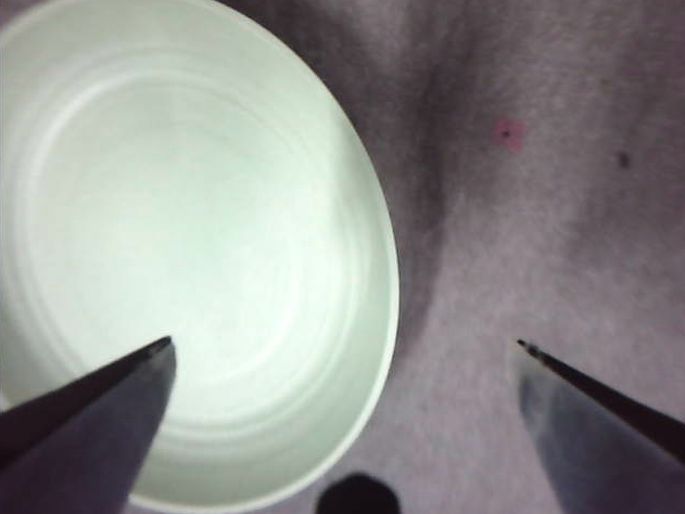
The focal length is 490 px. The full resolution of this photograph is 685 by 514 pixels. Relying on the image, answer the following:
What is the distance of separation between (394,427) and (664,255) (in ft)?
0.39

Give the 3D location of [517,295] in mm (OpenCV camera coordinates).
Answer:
(64, 14, 179)

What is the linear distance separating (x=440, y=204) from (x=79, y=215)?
0.522 ft

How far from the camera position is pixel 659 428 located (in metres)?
0.09

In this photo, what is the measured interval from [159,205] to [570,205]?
0.532 feet

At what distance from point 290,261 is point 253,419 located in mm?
75

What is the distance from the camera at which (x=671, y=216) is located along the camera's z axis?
0.16 metres

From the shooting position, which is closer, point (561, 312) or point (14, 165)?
point (561, 312)

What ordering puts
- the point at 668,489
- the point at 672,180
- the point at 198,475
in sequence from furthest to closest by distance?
the point at 198,475
the point at 672,180
the point at 668,489

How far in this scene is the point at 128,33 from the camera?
7.79 inches

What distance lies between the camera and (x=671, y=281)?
16.4 centimetres

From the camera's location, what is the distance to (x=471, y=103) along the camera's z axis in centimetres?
16.9

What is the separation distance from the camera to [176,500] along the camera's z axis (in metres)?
0.21

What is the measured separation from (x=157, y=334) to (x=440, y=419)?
0.426 ft

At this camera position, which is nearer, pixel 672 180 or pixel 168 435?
pixel 672 180

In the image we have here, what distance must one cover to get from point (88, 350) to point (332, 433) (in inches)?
5.06

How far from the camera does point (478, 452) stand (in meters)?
0.20

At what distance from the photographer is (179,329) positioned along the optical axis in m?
0.22

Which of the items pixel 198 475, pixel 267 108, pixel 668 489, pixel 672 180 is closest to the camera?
pixel 668 489

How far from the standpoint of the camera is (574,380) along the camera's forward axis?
0.355ft

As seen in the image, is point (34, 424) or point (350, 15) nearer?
point (34, 424)

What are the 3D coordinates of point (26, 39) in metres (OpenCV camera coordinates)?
(-0.135, -0.093, 0.211)

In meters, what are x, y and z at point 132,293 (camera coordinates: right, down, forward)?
(-0.094, 0.016, 0.224)
